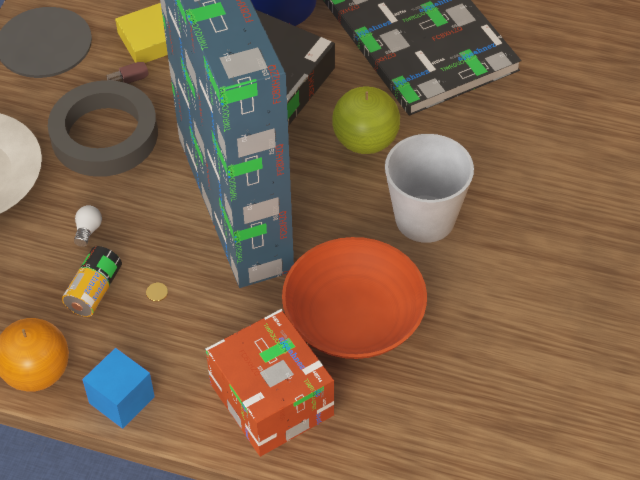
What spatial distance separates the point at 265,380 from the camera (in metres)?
1.236

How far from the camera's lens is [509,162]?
57.49 inches

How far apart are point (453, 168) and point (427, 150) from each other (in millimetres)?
31

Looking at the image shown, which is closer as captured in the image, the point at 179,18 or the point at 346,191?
the point at 179,18

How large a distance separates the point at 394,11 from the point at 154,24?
0.866 feet

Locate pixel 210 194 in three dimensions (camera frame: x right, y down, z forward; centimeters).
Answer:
(-10.6, -4.4, 137.4)

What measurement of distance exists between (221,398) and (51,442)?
3.409 ft

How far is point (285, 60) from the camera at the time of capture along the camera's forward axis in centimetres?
149.4

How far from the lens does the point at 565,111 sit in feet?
4.924

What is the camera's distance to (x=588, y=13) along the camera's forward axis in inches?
62.47

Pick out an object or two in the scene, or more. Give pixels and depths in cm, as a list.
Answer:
- bulb [86, 224]: 139.2 cm

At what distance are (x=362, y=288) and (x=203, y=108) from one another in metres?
0.242

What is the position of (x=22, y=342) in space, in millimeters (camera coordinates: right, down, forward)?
(-264, 91, 1264)

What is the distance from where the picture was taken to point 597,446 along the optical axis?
1.265m

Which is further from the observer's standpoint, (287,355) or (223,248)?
(223,248)

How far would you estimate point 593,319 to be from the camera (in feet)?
4.413

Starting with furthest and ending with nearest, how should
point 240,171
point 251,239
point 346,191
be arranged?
point 346,191, point 251,239, point 240,171

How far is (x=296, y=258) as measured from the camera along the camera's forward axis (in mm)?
1391
